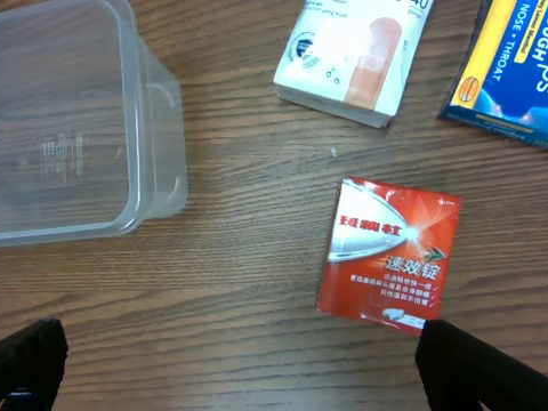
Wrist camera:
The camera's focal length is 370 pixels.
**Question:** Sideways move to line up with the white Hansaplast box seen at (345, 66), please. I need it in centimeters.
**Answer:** 6.6 cm to the right

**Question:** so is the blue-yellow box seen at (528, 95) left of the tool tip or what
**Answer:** No

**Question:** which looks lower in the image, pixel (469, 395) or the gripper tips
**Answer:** Pixel (469, 395)

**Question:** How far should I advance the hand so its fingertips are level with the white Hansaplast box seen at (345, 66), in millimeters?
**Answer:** Approximately 170 mm

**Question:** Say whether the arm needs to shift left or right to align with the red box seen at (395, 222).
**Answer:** Right

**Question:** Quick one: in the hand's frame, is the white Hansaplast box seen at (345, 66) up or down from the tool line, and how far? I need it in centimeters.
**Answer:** 5.4 cm up

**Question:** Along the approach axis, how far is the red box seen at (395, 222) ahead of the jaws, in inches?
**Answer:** Approximately 5.1 in

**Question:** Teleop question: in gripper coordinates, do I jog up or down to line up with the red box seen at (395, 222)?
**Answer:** Down

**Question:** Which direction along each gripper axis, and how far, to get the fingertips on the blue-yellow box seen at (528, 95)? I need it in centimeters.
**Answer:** 16.4 cm to the right; 4.1 cm up; 14.4 cm forward

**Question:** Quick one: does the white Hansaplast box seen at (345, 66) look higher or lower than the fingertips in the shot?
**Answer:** Higher

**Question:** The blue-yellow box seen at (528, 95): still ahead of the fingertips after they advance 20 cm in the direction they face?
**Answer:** No

